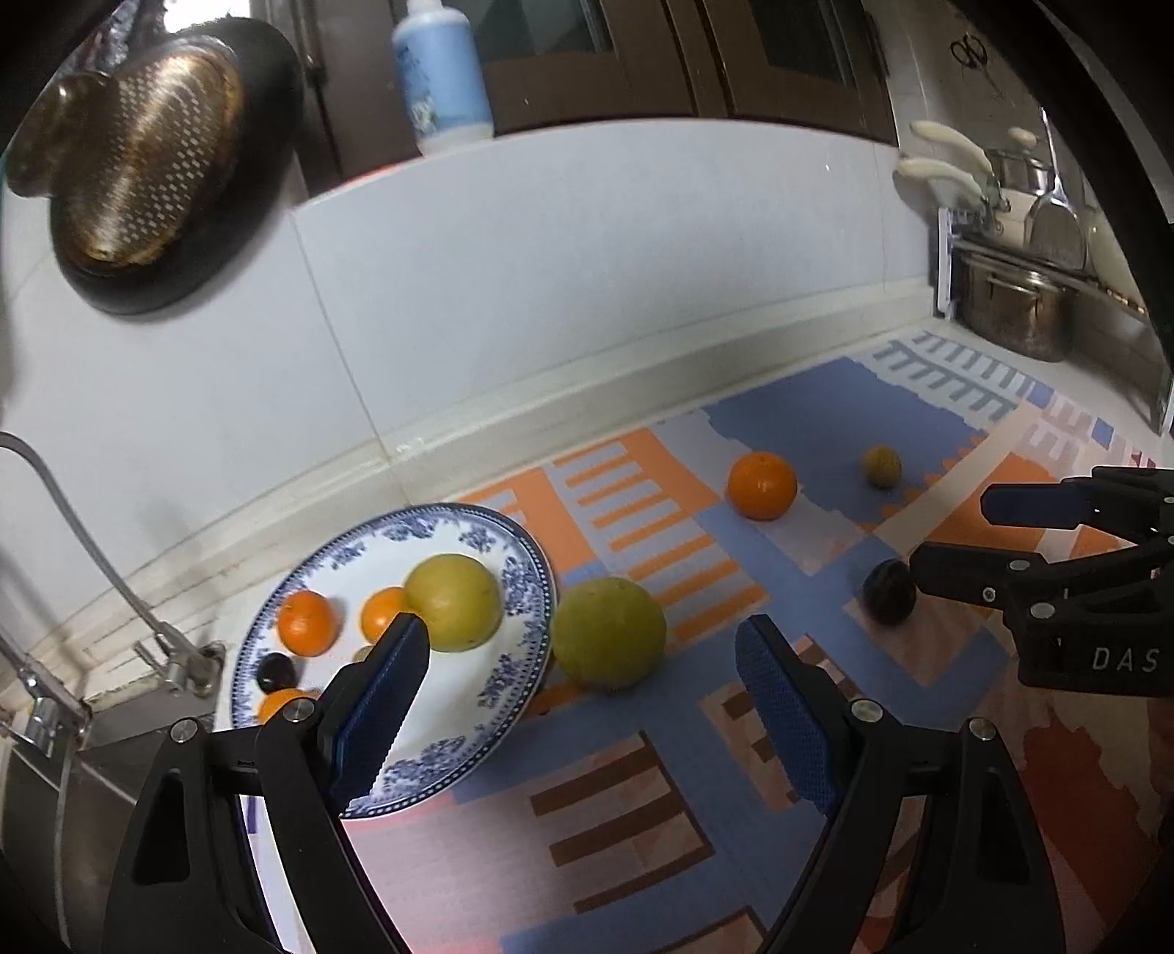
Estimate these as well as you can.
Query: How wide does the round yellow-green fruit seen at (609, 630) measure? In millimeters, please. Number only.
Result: 47
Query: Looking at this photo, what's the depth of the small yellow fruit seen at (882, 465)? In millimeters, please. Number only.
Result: 233
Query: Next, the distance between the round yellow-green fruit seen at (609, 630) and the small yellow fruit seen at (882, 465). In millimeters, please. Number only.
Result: 199
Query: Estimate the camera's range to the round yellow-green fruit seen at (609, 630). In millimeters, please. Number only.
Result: 170
